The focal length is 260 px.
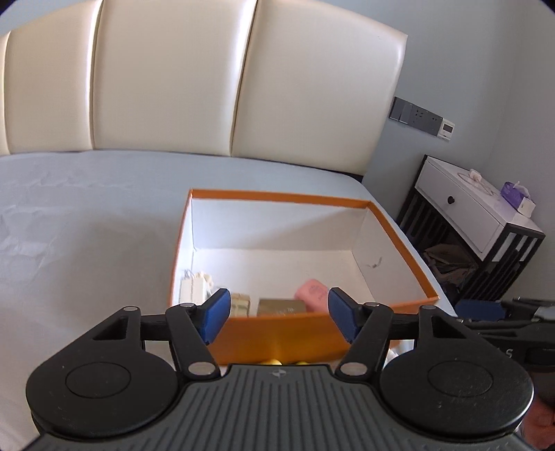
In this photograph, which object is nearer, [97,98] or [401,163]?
[97,98]

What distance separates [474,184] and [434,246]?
1.371ft

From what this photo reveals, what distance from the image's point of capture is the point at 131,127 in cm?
64.7

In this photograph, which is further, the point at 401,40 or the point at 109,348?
the point at 401,40

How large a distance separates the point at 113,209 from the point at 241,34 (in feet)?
1.81

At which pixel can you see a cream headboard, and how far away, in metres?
(208,87), 0.626 metres

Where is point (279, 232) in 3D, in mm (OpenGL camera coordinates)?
(1, -2, -436)

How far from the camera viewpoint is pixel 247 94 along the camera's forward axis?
65.8cm

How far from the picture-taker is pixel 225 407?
46 mm

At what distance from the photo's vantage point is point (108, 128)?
0.63 metres

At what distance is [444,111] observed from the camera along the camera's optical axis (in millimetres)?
830

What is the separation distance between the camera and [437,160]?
35.02 inches

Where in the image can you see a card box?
(194,287)

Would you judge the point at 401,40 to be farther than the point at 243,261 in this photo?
Yes

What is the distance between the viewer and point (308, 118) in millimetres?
719

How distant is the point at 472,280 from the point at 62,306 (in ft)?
3.37

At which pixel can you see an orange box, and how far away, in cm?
[278,338], 23.6 cm

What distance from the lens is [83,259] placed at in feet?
1.14

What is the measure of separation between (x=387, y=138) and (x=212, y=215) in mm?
785

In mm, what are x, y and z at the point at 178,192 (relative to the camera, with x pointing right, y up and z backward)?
(-229, 88, -558)
